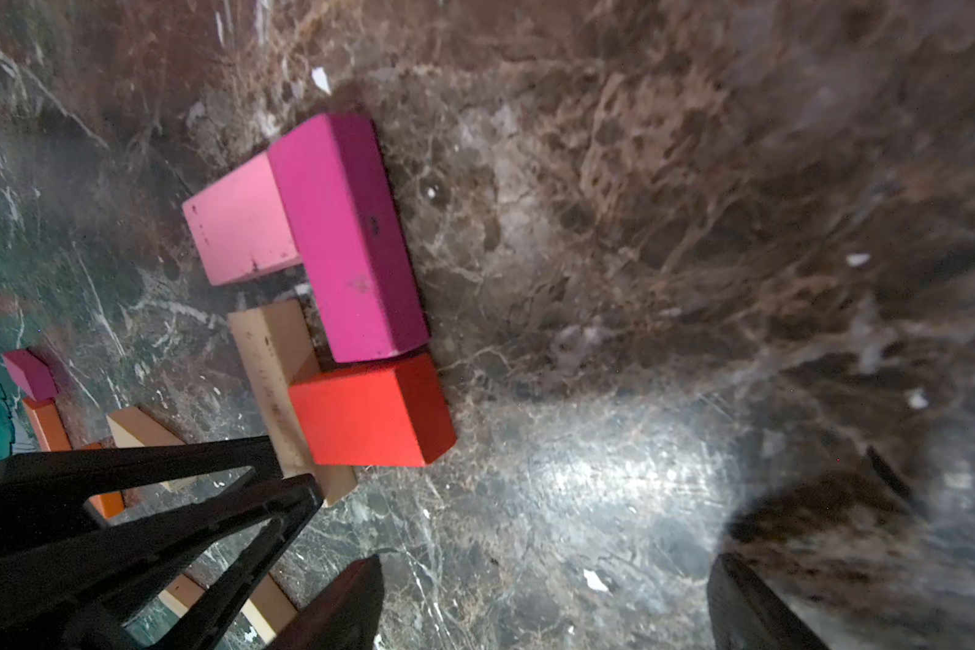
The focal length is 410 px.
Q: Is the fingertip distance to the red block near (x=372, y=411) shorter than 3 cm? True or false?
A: False
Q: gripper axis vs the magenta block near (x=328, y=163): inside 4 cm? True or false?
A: False
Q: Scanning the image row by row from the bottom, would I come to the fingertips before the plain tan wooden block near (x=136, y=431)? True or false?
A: True
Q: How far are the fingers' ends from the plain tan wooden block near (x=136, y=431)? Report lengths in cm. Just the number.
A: 31.0
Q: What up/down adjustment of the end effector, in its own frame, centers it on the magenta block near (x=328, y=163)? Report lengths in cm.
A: 7.9 up
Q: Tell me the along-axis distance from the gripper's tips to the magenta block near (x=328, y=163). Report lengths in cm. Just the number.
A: 5.1
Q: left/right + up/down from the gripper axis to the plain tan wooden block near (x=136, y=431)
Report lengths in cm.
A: 26.1 left, then 7.7 down
